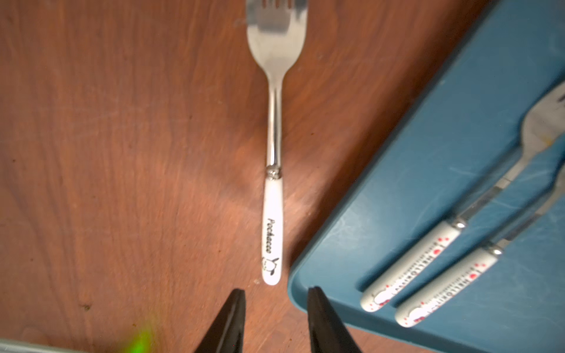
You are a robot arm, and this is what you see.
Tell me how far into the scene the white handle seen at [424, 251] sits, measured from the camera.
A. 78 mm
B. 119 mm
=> B
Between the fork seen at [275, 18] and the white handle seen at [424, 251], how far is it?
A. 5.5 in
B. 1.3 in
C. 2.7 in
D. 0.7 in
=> A
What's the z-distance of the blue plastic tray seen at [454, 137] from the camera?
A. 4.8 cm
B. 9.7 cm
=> B
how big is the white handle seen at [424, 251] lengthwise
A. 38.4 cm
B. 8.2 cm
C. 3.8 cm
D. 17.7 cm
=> B
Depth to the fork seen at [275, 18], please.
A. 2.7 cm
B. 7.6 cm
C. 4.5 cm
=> B
